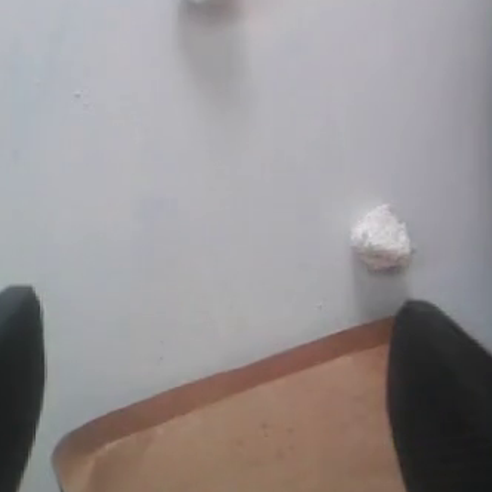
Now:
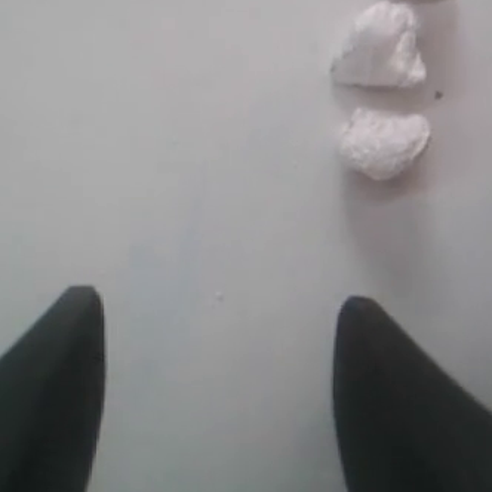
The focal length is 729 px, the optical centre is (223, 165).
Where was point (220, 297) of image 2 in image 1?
[80, 96]
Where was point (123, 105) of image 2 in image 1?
out of view
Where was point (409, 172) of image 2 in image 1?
[225, 1]
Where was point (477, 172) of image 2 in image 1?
[278, 9]
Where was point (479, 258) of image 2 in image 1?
[278, 75]
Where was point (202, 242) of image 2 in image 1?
[67, 52]
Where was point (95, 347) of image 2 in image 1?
on the gripper
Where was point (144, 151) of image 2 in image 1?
out of view
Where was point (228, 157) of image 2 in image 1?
out of view
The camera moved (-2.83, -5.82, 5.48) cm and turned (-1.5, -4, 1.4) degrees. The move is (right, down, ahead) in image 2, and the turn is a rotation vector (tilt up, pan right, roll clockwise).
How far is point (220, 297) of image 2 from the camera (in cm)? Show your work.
Match in image 1: (80, 96)
Lens distortion: small
Without the rotation = (80, 96) rotated by (1.5, 4, -1.4) degrees = (130, 80)
Shift in y = 80 − 297 = -217 px
Pixels from centre = 80 − 165 = -85 px
Depth = (focal length × move down − pixels from centre × move ahead) ÷ shift = (729 × (-5.82) − (-85) × 5.48) ÷ (-217) = (-4242.78 − (-465.8)) ÷ (-217) = -3776.98 ÷ (-217) = 17.4 cm
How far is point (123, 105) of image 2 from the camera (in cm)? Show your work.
Match in image 1: out of view, so can't triangulate
Estimated depth ≈ 17.2 cm
